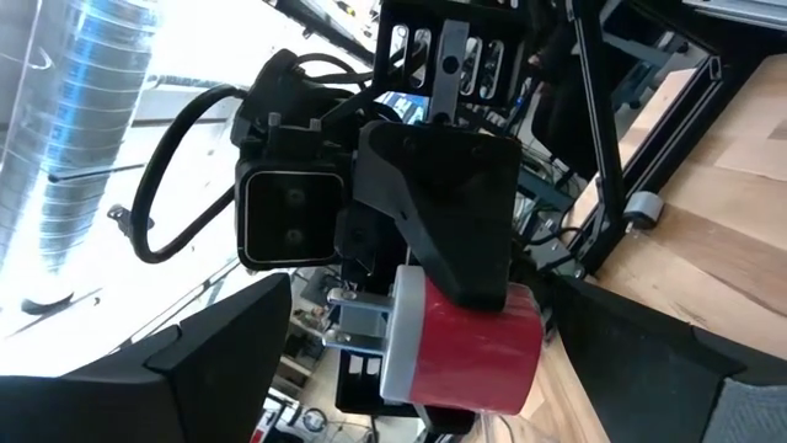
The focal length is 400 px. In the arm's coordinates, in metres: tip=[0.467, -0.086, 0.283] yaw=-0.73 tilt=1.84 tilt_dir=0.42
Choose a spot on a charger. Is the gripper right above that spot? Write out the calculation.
Charger: at (474, 339)
Where the gripper would land: (433, 294)
Error right in the picture: about -0.003 m
Error up in the picture: about -0.023 m
Picture right, in the arm's axes = (cos(yaw), sin(yaw)) = (cos(-0.73), sin(-0.73)) = (0.745, -0.667)
Picture up, in the arm's axes = (-sin(yaw), cos(yaw)) = (0.667, 0.745)
Move = error right * picture right + error up * picture up = -0.003 * (0.745, -0.667) + (-0.023) * (0.667, 0.745) = (-0.018, -0.015) m
New position = tip + move = (0.467, -0.086) + (-0.018, -0.015) = (0.449, -0.101) m
Distance to move = sqrt((-0.018)^2 + (-0.015)^2) = 0.023 m
Lined up (within 0.02 m)? 0.023 >= 0.02, so no
